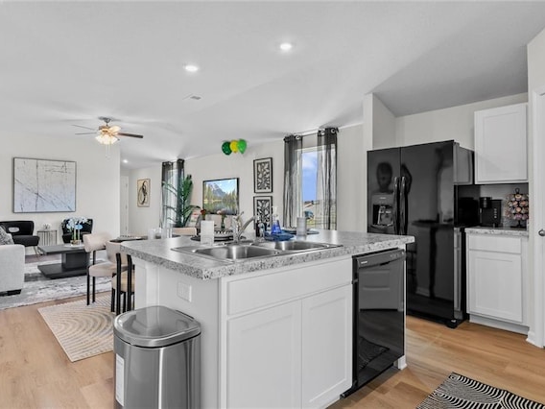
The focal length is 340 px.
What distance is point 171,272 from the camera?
178 cm

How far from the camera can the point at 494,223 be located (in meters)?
3.89

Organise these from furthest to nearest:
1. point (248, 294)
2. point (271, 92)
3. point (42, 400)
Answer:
point (271, 92) → point (42, 400) → point (248, 294)

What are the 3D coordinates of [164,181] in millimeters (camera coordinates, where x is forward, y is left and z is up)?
(10024, 3222, 672)

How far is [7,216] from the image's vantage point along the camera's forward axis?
6.77 m

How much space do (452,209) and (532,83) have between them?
1.27 metres

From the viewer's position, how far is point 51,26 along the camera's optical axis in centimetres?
288

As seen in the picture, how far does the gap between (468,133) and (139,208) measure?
1007 cm

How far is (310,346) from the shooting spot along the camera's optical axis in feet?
5.90

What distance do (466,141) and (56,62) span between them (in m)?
4.85

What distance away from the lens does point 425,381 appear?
2315 millimetres

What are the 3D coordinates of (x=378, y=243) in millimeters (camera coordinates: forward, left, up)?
(2274, -709, -260)

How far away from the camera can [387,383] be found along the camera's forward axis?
228 centimetres

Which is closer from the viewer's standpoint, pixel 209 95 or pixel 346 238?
pixel 346 238

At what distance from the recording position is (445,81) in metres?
3.79

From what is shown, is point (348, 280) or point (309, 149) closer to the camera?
point (348, 280)

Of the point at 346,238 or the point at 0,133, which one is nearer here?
the point at 346,238

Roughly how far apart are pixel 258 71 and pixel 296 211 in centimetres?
290

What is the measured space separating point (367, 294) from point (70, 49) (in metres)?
3.52

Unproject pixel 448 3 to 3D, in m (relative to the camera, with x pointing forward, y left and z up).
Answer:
(2.64, -1.36, 1.56)

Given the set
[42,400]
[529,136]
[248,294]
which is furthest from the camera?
[529,136]

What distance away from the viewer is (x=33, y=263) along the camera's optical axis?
244 inches

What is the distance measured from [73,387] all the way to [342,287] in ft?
6.02
